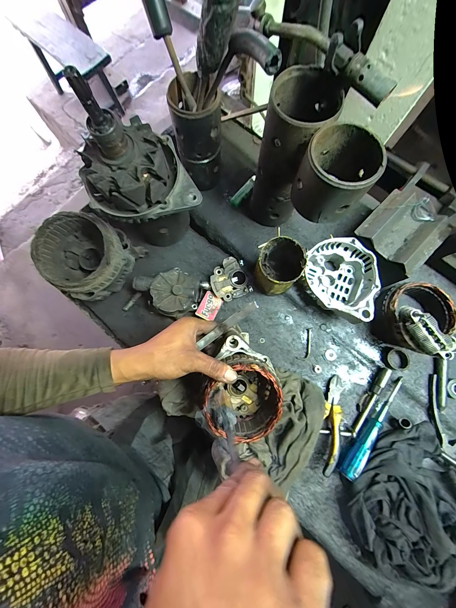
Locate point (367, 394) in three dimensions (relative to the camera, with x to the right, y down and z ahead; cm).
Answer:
(25.4, 16.5, 43.7)

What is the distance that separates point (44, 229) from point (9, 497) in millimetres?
366

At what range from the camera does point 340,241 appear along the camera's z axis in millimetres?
429

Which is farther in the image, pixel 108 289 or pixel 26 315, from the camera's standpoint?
pixel 26 315

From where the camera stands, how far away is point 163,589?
0.400 feet

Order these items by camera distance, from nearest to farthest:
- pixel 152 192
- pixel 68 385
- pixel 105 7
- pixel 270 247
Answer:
1. pixel 68 385
2. pixel 152 192
3. pixel 270 247
4. pixel 105 7

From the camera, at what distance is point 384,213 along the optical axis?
0.418 meters

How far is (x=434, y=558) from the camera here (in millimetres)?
316

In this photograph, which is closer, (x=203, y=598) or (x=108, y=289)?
(x=203, y=598)

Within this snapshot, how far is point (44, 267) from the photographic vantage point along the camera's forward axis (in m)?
0.399

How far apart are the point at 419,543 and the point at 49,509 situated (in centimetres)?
45.7

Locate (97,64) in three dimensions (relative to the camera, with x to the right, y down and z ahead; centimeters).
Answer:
(-79.7, -145.9, 146.7)

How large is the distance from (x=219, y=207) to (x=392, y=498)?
585mm

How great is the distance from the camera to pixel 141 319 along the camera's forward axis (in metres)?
0.479

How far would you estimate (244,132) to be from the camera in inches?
21.21

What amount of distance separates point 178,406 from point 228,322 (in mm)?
185

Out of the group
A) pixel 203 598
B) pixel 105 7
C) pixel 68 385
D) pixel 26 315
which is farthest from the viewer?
pixel 105 7

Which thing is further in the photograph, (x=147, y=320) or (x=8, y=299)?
(x=8, y=299)

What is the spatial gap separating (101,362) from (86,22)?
246.5 centimetres

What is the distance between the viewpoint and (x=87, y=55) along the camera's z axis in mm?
1390

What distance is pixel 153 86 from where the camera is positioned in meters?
2.083

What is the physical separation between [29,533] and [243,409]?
0.279 metres

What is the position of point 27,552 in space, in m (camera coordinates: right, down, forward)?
(-0.149, 0.184, 0.179)
